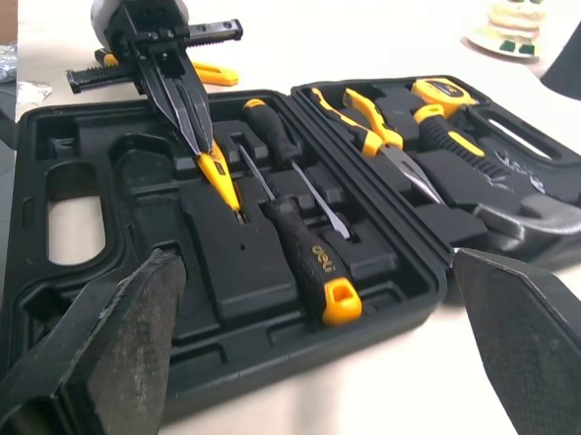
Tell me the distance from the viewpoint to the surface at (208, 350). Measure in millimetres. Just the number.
167
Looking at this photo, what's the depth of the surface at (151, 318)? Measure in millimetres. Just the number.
76
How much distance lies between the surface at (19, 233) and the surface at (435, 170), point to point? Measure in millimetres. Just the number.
240
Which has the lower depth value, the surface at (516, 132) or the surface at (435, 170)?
surface at (435, 170)
